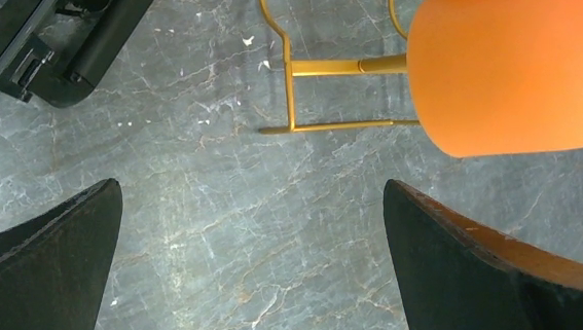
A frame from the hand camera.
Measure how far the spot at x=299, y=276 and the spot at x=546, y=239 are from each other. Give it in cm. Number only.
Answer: 39.6
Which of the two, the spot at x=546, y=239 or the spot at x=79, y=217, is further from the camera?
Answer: spot at x=546, y=239
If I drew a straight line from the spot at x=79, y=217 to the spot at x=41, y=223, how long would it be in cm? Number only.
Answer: 1.0
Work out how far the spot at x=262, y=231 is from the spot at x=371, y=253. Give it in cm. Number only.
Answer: 12.8
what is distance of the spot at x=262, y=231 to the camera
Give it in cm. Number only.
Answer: 38.6
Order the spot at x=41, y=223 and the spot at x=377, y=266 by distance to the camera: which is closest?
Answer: spot at x=41, y=223
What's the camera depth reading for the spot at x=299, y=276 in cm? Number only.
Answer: 41.1
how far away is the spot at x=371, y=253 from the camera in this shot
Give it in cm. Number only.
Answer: 45.5
